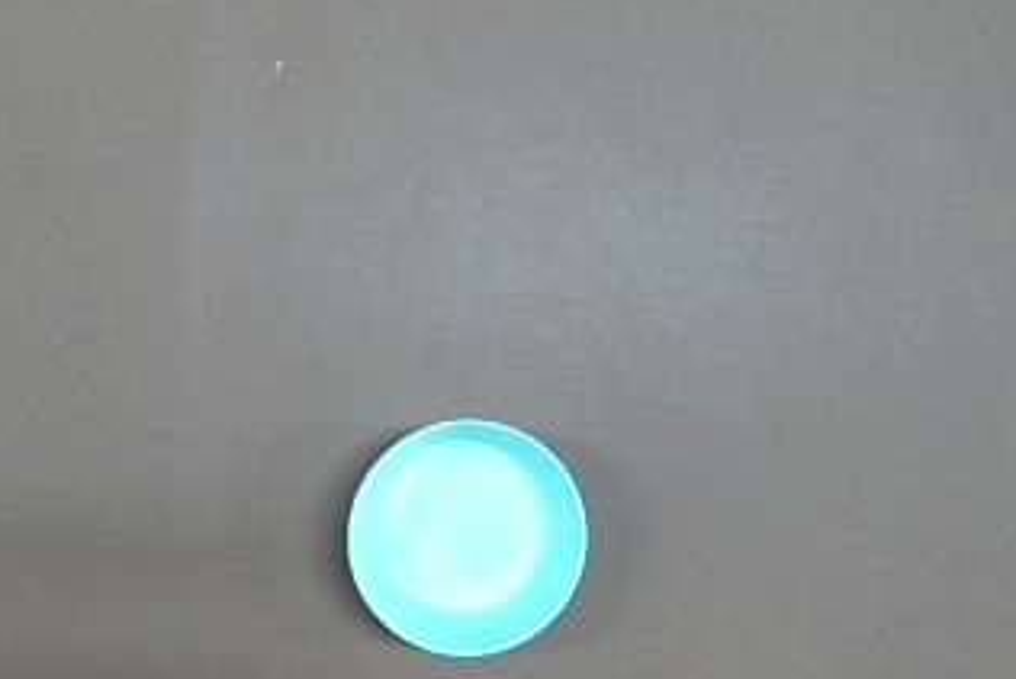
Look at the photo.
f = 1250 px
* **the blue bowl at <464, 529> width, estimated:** 123 mm
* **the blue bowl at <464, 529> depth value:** 663 mm
